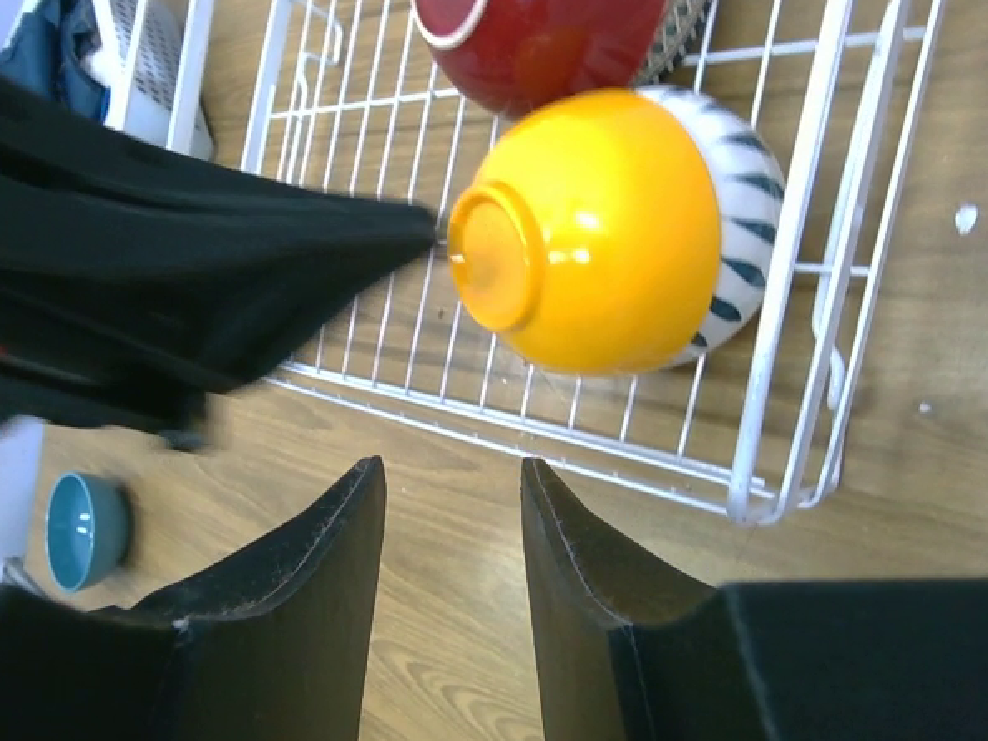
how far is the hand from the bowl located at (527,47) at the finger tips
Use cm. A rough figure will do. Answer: 19
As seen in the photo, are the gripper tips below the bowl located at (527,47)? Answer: yes
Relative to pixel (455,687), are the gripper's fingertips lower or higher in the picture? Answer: higher
